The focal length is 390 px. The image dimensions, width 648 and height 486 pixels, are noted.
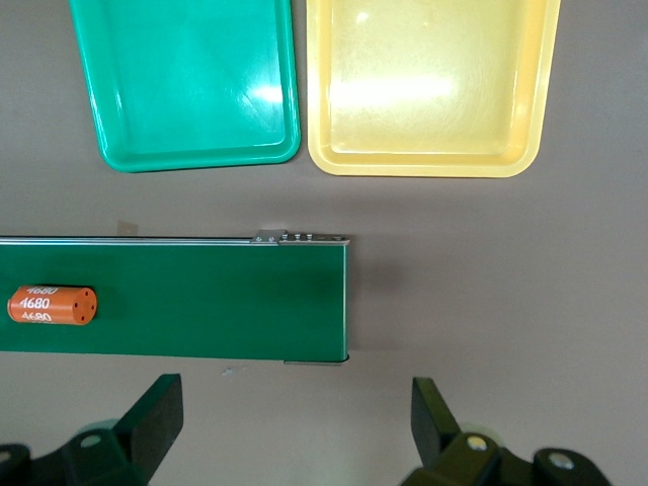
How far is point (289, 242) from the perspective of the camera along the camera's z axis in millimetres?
452

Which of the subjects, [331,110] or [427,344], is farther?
[427,344]

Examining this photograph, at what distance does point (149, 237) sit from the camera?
1.760 feet

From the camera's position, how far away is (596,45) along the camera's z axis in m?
0.43

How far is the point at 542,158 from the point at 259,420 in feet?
1.77

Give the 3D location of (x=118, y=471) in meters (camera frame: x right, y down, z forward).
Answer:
(-0.048, 0.053, 0.091)

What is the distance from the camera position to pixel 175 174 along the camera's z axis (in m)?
0.51

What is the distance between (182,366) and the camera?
1.927 feet

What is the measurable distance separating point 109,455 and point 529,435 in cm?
63.4

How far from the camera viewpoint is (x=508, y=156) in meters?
0.46

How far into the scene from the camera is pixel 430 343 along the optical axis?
0.55 metres

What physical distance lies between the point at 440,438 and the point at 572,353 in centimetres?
52.7

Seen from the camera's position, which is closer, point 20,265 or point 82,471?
point 82,471

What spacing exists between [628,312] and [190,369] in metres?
0.62

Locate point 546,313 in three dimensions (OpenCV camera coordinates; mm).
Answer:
(294, 92, 521)

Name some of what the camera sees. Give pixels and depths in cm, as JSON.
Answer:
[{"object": "belt", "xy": [201, 300], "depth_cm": 47.8}, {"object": "yellow tray", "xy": [431, 86], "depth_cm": 45.8}]

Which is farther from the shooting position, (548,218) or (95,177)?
(95,177)

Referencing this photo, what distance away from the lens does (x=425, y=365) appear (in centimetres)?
55.5
